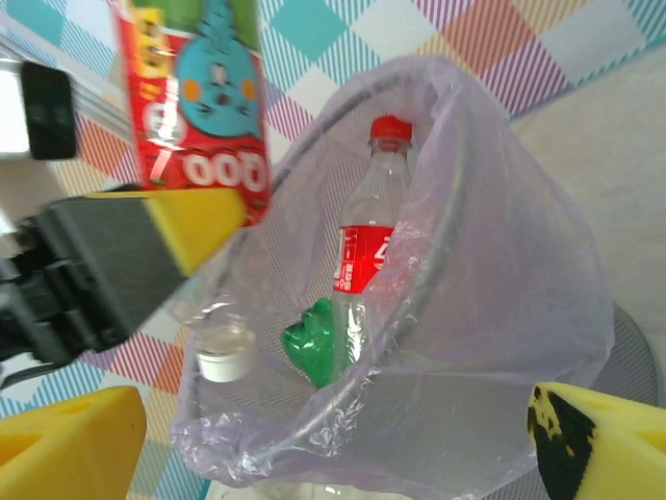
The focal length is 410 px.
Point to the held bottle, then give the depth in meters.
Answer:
[193,104], 0.164 meters

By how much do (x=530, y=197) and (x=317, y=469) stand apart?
0.452 ft

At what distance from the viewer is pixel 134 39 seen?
0.156 metres

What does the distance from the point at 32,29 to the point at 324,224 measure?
749mm

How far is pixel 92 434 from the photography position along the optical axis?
7.5cm

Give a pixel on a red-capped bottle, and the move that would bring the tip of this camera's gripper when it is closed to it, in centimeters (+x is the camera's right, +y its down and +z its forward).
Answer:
(375, 240), offset (2.9, -4.2, 17.1)

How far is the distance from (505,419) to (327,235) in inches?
9.97

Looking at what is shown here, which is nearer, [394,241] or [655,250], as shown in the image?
[394,241]

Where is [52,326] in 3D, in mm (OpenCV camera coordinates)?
(-112, 31, 165)

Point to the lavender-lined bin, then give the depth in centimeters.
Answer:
(500, 314), 14.9 centimeters

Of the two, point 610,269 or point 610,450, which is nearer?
point 610,450

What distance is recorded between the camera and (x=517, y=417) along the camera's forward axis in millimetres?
142

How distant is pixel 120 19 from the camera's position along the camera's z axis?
0.156 meters

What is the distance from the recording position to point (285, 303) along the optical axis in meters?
0.373

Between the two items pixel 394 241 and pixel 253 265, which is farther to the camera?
pixel 253 265

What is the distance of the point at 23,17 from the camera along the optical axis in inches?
28.31

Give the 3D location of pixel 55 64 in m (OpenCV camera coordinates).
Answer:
(-0.534, -0.367, 0.794)

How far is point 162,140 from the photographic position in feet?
0.542

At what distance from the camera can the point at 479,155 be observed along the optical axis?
0.165 m

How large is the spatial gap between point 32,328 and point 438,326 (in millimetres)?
161
